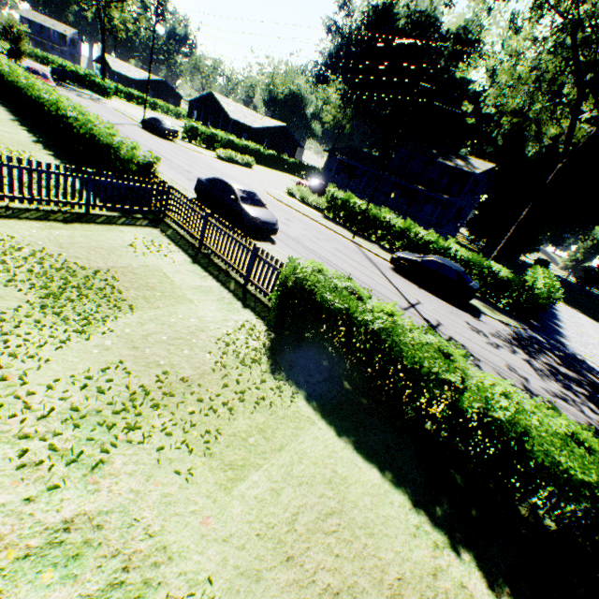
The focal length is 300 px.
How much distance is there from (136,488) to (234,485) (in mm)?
1160

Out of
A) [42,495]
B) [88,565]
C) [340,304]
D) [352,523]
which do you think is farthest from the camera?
[340,304]

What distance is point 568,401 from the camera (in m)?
10.1

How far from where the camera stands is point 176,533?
3262mm

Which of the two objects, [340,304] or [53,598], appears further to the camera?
[340,304]

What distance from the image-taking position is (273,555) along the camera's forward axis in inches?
134

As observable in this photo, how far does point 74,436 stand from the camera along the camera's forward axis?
371 cm

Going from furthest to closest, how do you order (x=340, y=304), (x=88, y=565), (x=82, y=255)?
(x=82, y=255), (x=340, y=304), (x=88, y=565)

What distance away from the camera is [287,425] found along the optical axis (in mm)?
5066

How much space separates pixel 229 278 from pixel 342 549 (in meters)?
7.01

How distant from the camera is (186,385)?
5.03 meters

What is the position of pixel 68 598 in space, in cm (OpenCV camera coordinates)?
(-201, 260, 261)

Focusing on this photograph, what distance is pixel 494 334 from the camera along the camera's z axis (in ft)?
44.9

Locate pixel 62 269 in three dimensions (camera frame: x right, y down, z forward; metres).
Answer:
(-5.11, -0.66, 6.45)

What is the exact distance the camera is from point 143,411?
14.3 feet

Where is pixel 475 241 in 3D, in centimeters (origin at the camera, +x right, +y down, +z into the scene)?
(3078, -1021, 5225)

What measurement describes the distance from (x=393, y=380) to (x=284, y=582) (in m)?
3.42

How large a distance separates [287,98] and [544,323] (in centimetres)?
7466

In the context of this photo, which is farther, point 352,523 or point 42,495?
point 352,523

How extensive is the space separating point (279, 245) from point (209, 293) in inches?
254

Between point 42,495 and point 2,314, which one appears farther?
point 2,314

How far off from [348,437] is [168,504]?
3027 mm

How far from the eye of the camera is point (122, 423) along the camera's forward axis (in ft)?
13.4
